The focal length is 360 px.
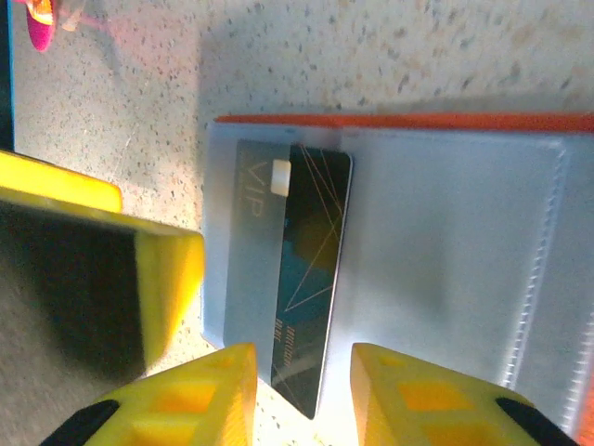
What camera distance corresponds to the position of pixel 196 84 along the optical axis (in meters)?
0.169

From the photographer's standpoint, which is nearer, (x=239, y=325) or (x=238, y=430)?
(x=238, y=430)

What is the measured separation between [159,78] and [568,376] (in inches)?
8.10

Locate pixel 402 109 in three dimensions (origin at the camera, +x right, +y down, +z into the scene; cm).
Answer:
(3.0, -3.3, 10.3)

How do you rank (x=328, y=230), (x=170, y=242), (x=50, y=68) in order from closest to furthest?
(x=170, y=242) → (x=328, y=230) → (x=50, y=68)

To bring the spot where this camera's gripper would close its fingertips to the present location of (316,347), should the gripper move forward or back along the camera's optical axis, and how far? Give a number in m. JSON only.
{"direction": "forward", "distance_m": 0.026}

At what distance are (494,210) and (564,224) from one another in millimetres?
13

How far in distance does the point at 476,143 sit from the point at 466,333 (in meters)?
0.045

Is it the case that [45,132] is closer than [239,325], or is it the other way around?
[239,325]

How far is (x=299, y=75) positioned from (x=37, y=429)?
0.396 feet

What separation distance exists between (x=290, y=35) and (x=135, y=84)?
0.403 feet

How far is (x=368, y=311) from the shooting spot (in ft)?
0.343

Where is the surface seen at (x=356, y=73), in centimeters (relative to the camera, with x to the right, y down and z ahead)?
(1.8, -4.7, 11.2)

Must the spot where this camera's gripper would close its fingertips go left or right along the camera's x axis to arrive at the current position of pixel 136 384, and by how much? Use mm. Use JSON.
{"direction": "left", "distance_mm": 33}

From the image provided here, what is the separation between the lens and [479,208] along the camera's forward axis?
83 mm

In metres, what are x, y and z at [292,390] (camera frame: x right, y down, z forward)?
(-0.002, 0.058, 0.129)

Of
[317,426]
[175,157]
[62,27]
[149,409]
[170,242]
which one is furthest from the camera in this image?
[62,27]

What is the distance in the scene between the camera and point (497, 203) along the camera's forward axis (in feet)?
0.264

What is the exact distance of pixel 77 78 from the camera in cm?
27.0

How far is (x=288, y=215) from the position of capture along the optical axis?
121 millimetres

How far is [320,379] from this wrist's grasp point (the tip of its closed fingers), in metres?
0.032

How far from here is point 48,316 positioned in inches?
2.73

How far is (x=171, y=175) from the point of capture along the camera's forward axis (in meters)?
0.191

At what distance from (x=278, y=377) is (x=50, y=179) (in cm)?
13.4

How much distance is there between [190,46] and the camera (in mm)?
169

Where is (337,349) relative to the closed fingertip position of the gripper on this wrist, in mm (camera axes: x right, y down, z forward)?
(11, 4, 21)
